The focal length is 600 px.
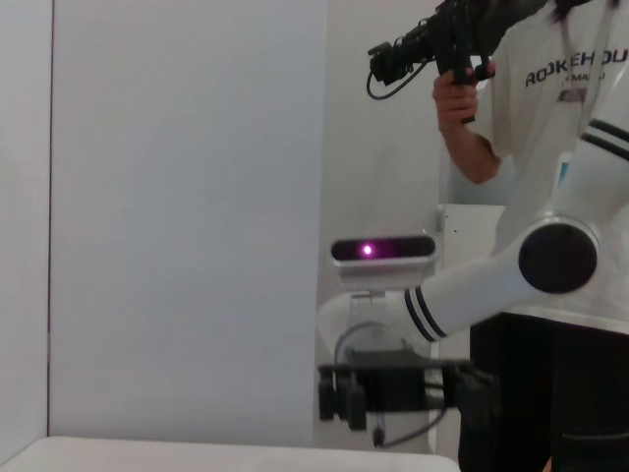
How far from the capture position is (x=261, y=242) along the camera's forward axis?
0.865 m

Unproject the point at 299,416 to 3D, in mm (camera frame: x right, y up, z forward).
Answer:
(-12, -260, 877)

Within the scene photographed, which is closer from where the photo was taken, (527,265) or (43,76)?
(527,265)

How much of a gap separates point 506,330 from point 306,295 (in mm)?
428

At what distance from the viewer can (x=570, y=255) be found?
23.22 inches

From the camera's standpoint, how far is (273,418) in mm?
875

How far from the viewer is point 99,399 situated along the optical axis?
85.5 centimetres

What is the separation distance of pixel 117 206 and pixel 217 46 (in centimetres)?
26.7

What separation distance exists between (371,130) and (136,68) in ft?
3.488

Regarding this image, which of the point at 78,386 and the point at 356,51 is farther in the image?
the point at 356,51

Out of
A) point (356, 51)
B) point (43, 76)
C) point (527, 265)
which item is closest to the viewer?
point (527, 265)

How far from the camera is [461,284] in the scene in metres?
0.632

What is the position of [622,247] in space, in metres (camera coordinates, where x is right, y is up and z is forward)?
(0.463, -0.013, 0.890)

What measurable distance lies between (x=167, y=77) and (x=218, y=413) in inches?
19.17

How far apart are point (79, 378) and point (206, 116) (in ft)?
1.350

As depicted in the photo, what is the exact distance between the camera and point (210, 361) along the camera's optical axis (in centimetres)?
86.6

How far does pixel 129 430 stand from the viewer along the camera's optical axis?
2.824 feet

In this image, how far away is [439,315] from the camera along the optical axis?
0.641 m

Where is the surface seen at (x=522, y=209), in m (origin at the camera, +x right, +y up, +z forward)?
(0.357, 0.048, 1.002)

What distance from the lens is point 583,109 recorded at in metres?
0.942

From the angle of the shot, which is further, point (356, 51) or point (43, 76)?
point (356, 51)

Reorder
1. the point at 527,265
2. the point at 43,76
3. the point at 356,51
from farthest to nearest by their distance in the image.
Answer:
the point at 356,51 > the point at 43,76 > the point at 527,265

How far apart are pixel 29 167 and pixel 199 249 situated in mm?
243
